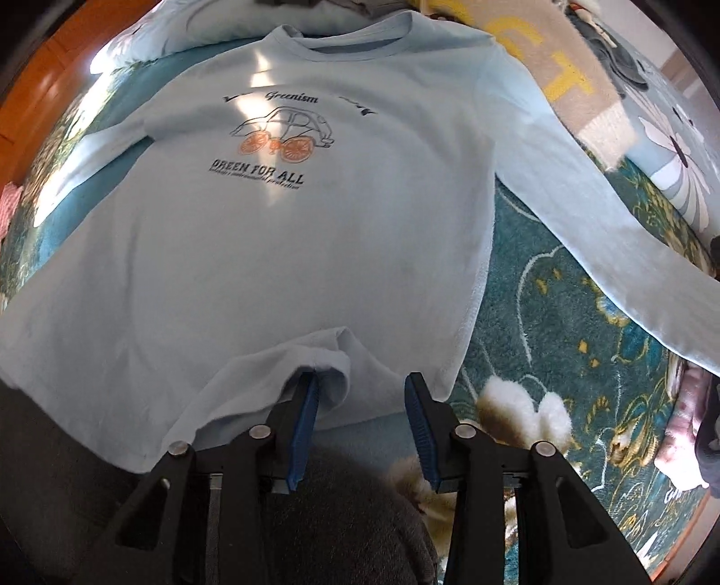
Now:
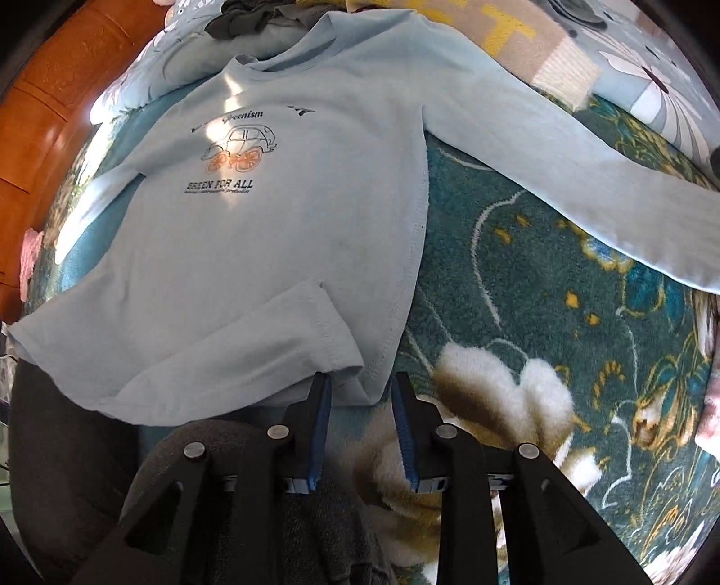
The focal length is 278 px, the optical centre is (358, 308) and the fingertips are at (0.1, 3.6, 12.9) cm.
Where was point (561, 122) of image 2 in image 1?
[596, 182]
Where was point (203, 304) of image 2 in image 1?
[233, 307]
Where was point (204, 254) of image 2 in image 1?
[236, 249]
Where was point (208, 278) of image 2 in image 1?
[240, 278]
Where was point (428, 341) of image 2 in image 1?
[476, 374]
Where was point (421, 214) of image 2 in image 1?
[485, 255]
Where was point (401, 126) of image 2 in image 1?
[473, 159]
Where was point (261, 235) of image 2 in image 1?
[312, 242]
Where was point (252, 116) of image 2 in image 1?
[303, 100]
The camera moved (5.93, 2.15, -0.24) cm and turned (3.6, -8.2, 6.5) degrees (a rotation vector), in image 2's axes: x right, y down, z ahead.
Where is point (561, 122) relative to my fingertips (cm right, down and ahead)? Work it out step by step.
In image 1: (596, 182)
Lens distortion: too large to triangulate
Depth by eye ≈ 14.4 cm
Right of the camera ≈ 17.0 cm
Down from the camera ≈ -15.7 cm
From the fingertips = (right, down, depth) - fingertips = (17.0, -15.7, 14.4) - (0.1, 3.6, 12.9) = (16.9, -19.3, 1.5) cm
Between the fingers? no
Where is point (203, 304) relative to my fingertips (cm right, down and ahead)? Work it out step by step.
In image 1: (233, 307)
Lens distortion: too large to triangulate
Depth by eye ≈ 17.3 cm
Right of the camera ≈ -10.9 cm
Down from the camera ≈ -0.3 cm
From the fingertips = (right, down, depth) - fingertips = (-10.9, -0.3, 17.3) - (0.1, 3.6, 12.9) = (-11.0, -3.9, 4.4) cm
Between the fingers? no
